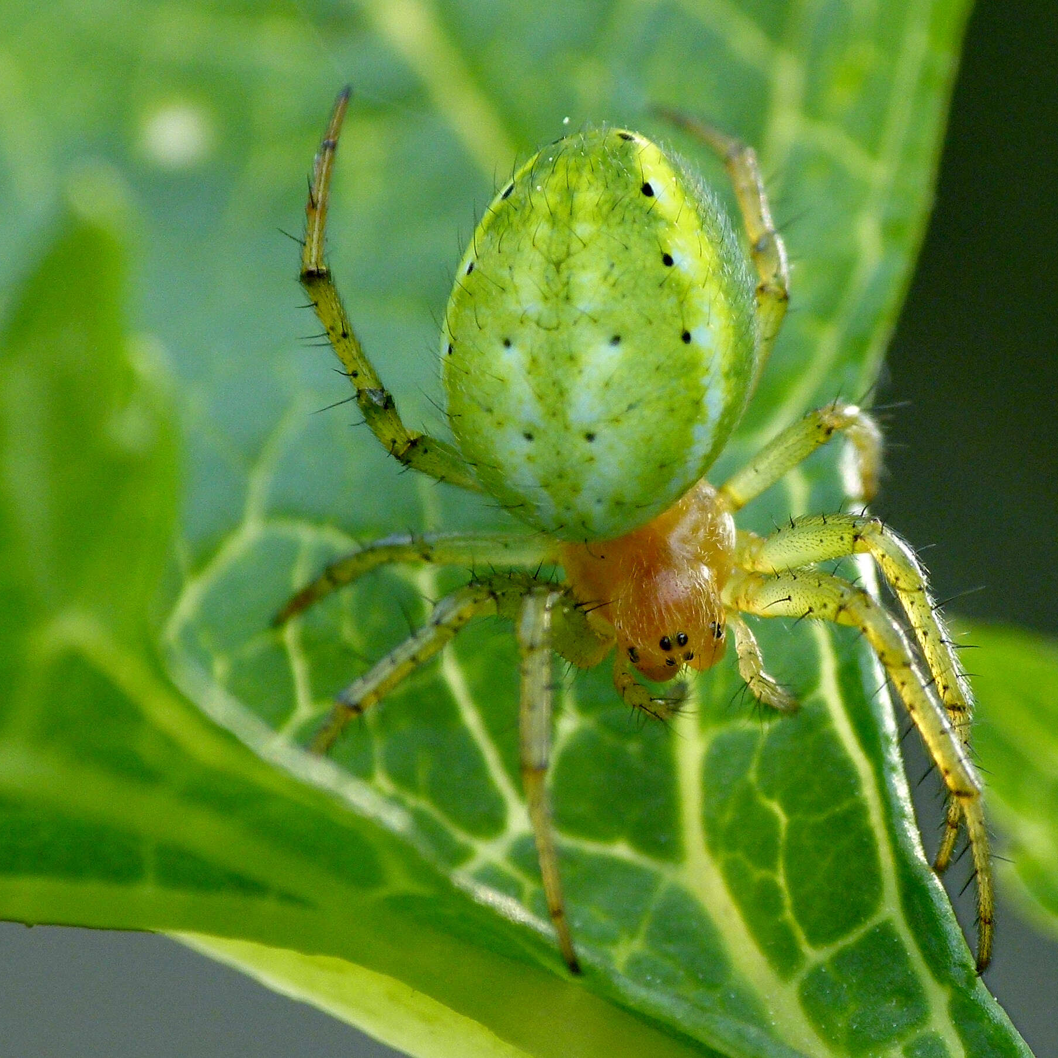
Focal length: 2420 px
Need the spider at [630, 457]'s length.
Answer: 1.3 centimetres
Set the gripper width for the spider at [630, 457]: how wide is it?
Answer: 0.7 centimetres
What's the z-distance of the spider at [630, 457] from the camera?
[a] 10.9 centimetres
[b] 2.9 centimetres
[c] 5.6 centimetres
[d] 1.5 centimetres
Answer: b
